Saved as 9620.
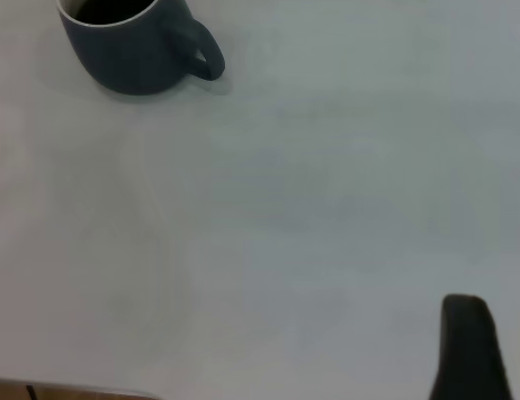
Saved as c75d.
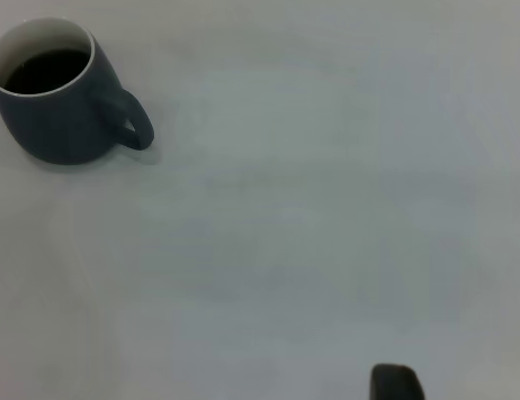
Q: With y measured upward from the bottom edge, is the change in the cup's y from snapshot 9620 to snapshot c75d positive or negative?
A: Negative.
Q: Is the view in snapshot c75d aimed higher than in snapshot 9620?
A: Yes.
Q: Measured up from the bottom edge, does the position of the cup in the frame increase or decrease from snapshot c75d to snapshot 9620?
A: Increase.
